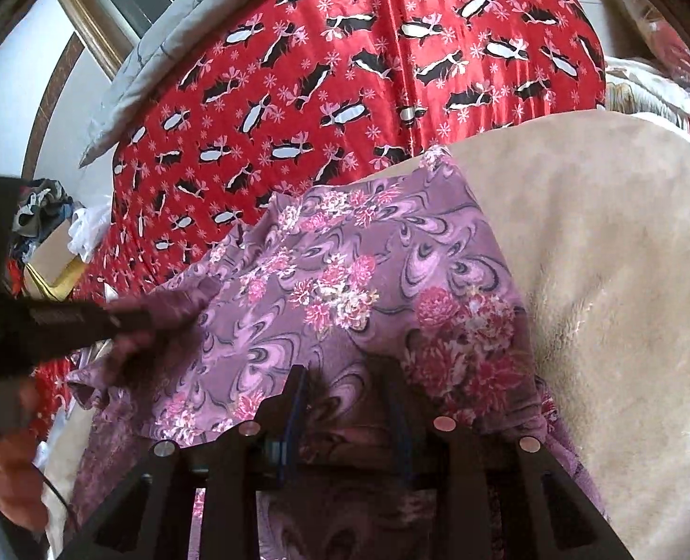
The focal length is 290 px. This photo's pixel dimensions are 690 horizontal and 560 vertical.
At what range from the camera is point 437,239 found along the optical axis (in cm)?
13.4

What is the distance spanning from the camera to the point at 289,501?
75mm

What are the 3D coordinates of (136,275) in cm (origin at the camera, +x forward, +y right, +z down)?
(50.1, -44.2, -1.5)

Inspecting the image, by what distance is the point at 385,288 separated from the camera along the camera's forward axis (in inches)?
5.16

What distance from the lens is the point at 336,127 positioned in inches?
11.68

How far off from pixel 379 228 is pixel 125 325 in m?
0.179

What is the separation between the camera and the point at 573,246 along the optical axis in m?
0.100

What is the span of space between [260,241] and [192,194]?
0.203 metres

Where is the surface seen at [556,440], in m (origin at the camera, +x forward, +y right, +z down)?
(0.062, 0.067, 0.049)

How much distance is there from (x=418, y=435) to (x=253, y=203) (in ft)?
1.204

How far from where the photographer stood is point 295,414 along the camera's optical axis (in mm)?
83

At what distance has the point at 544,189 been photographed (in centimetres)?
13.4

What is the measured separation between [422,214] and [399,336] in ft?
0.251

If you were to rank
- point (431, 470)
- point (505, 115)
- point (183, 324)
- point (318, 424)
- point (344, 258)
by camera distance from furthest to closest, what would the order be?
point (505, 115)
point (183, 324)
point (344, 258)
point (318, 424)
point (431, 470)

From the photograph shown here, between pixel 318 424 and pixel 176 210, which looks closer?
pixel 318 424

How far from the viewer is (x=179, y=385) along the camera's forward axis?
0.164 metres

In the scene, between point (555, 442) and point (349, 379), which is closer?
point (555, 442)

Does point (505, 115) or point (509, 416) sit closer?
point (509, 416)

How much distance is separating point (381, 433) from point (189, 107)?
0.399 m

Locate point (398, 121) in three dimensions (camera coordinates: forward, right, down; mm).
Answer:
(281, 59, -175)

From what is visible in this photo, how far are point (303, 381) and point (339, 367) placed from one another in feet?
0.059

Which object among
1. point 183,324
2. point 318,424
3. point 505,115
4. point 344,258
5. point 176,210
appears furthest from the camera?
point 176,210

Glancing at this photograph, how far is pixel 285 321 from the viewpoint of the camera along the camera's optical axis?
0.153 metres
